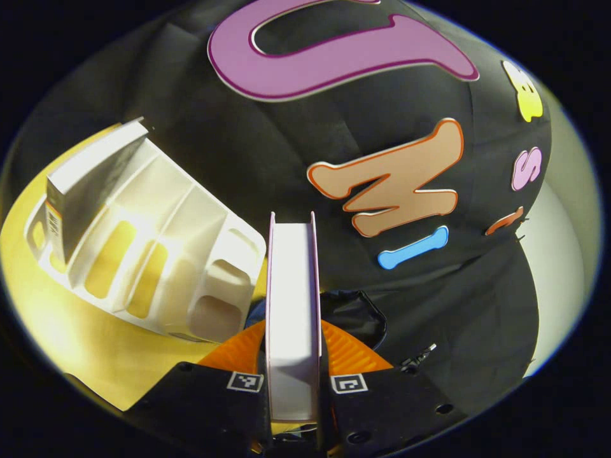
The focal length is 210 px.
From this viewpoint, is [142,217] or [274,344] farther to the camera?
[142,217]

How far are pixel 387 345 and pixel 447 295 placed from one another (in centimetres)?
51.9

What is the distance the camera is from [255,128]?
0.28 m

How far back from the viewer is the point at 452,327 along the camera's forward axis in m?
0.87

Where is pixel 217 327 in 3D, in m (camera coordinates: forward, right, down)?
(0.230, -0.120, 0.156)

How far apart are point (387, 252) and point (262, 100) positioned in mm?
621

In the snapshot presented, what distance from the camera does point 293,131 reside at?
28.5 cm

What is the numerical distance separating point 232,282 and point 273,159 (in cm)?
24.4

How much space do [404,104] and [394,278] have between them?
0.84 metres

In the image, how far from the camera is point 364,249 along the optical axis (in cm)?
61.1

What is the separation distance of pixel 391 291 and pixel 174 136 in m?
1.15

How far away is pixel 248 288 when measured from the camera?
0.31m

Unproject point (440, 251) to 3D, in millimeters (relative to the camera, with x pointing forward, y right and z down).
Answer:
(681, 543, 101)

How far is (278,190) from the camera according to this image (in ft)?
1.30

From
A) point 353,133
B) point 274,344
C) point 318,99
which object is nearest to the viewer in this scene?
point 274,344

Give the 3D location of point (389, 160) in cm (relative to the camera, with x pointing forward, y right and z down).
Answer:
(30.5, 14.3, -13.1)

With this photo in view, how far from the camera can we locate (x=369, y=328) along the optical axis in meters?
0.40

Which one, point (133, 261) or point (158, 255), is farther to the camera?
point (158, 255)

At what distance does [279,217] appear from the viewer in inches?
18.56

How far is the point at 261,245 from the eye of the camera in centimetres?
37.4

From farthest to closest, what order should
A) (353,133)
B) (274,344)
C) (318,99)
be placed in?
(353,133) > (318,99) > (274,344)

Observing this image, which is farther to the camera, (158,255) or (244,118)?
(158,255)

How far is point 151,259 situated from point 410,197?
560 millimetres
